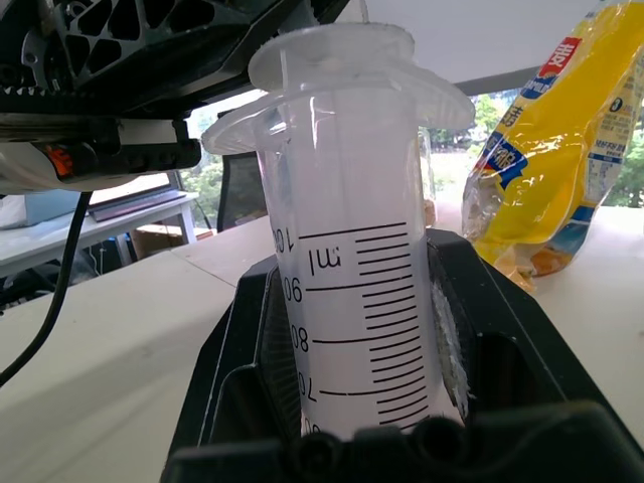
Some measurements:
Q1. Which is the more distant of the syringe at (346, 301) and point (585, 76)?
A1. point (585, 76)

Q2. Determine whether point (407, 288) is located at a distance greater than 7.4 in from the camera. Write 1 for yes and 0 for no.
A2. 0

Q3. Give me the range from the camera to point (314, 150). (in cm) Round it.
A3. 8 cm

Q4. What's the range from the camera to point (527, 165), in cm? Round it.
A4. 31 cm

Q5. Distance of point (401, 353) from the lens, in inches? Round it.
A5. 3 in

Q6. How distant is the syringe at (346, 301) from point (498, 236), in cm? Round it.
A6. 29 cm

